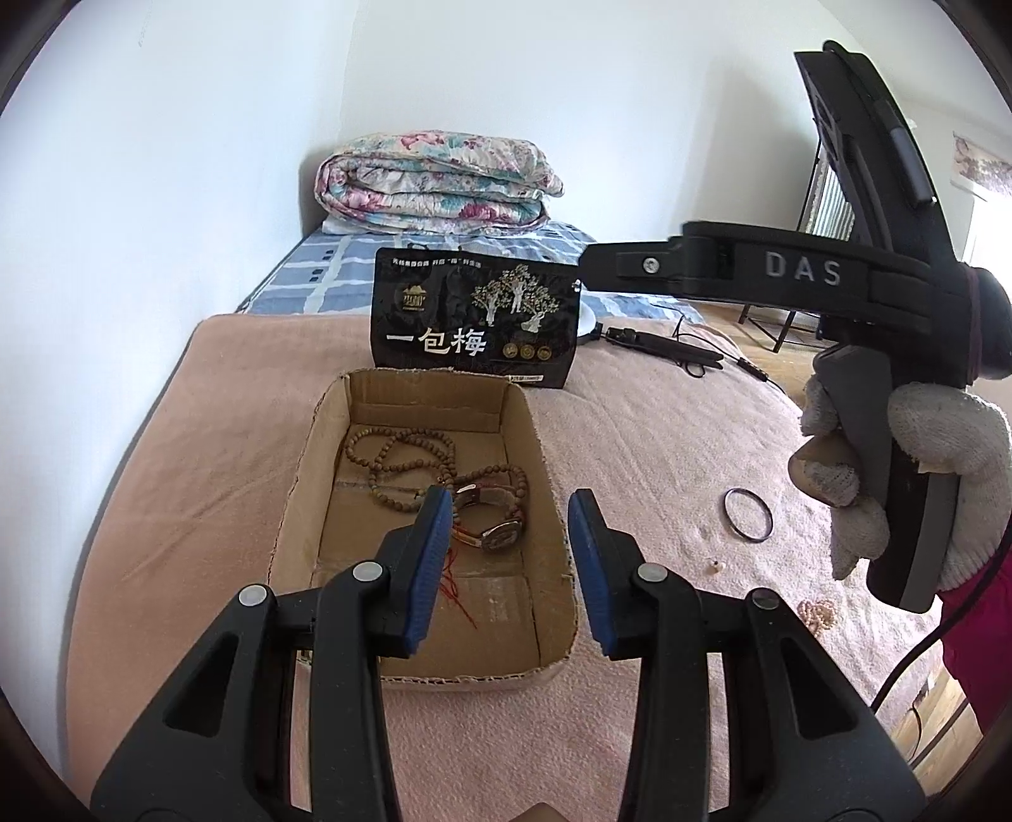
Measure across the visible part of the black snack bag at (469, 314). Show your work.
Actual span ≈ 23.3 cm
Edges: (372, 303), (576, 328)
Span in pixels = sqrt((576 - 372)^2 + (328 - 303)^2) = 206 px
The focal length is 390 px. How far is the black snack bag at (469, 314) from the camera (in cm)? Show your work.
Depth = focal length * actual span / span in pixels = 390 * 23.3 / 206 = 44.1 cm
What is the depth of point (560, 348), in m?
0.453
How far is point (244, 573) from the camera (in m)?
0.220
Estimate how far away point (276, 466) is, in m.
0.309
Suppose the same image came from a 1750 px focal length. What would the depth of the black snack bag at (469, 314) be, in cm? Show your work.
Depth = focal length * actual span / span in pixels = 1750 * 23.3 / 206 = 197.9 cm
